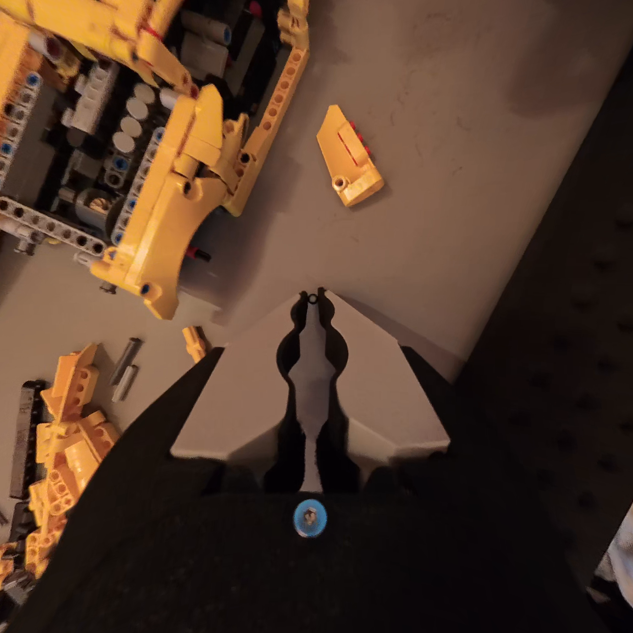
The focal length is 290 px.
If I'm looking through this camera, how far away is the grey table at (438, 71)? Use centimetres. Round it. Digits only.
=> 16
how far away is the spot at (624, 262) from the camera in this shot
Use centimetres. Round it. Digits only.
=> 14
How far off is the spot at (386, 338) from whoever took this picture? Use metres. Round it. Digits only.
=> 0.10
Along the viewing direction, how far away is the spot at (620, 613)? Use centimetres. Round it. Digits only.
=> 22
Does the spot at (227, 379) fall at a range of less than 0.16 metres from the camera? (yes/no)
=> Yes.
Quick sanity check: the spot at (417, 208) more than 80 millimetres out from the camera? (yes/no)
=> Yes.
